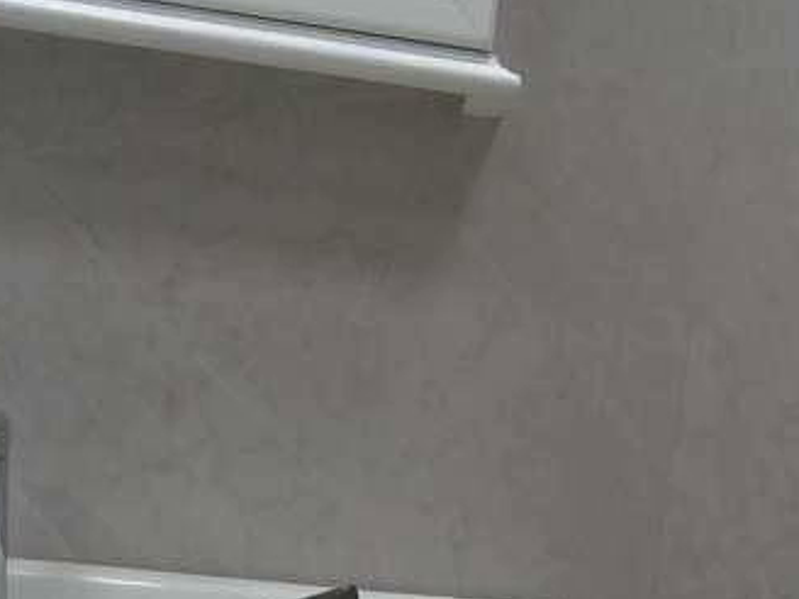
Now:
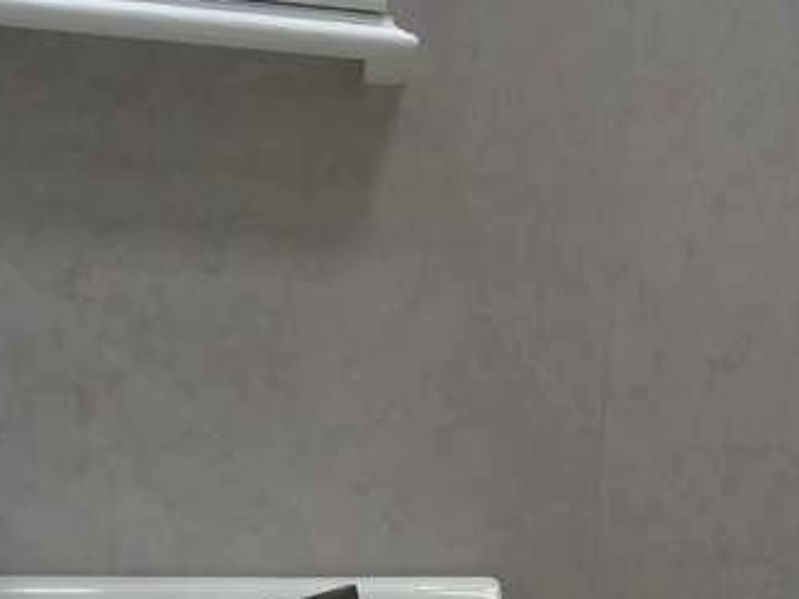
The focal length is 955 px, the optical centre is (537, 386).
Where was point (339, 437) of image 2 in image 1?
[411, 456]
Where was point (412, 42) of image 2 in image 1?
[514, 81]
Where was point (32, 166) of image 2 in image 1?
[142, 176]
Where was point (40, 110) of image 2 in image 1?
[153, 124]
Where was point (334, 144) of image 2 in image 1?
[429, 172]
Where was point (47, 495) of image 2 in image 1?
[130, 490]
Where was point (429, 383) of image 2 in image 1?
[503, 411]
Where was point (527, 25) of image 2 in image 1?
[626, 66]
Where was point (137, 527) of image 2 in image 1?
[212, 528]
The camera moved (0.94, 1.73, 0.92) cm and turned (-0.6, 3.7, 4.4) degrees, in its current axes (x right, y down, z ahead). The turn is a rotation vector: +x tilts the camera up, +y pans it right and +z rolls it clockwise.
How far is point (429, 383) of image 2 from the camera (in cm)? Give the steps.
Match in image 1: (503, 411)
Lens distortion: small
Without the rotation = (503, 411) rotated by (0.6, -3.7, -4.4) degrees = (443, 406)
Disparity in y = 406 - 383 = 23 px
Pixels from centre = 406 - 386 = 20 px
Depth = (focal length × move down - pixels from centre × move ahead) / disparity = (955 × 1.73 - 20 × 0.92) / 23 = (1652.15 - 18.4) / 23 = 1633.75 / 23 = 71.0 cm
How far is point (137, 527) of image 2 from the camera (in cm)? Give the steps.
Match in image 1: (212, 528)
Lens distortion: small
Without the rotation = (212, 528) rotated by (0.6, -3.7, -4.4) degrees = (154, 549)
Disparity in y = 549 - 527 = 22 px
Pixels from centre = 549 - 386 = 163 px
Depth = (focal length × move down - pixels from centre × move ahead) / disparity = (955 × 1.73 - 163 × 0.92) / 22 = (1652.15 - 149.96) / 22 = 1502.19 / 22 = 68.3 cm
